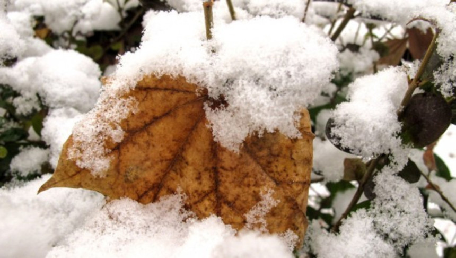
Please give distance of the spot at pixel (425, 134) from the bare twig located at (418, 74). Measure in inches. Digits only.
0.9
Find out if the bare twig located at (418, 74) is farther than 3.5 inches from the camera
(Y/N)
Y
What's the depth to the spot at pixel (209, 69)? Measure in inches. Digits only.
7.5
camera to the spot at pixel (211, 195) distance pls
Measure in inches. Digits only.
7.7
